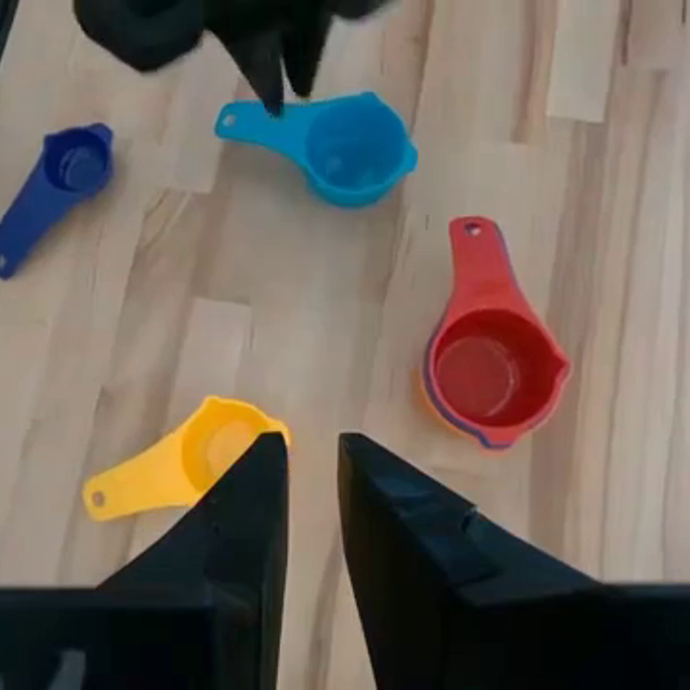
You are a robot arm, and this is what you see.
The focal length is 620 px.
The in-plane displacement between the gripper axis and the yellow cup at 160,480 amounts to 7.3 centimetres left and 16.1 centimetres down.
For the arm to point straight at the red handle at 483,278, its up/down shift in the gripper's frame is 3.7 centimetres down.
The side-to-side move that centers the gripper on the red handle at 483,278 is 12.6 centimetres right.
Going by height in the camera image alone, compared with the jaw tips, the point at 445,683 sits lower.
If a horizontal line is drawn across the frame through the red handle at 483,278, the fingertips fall below it.
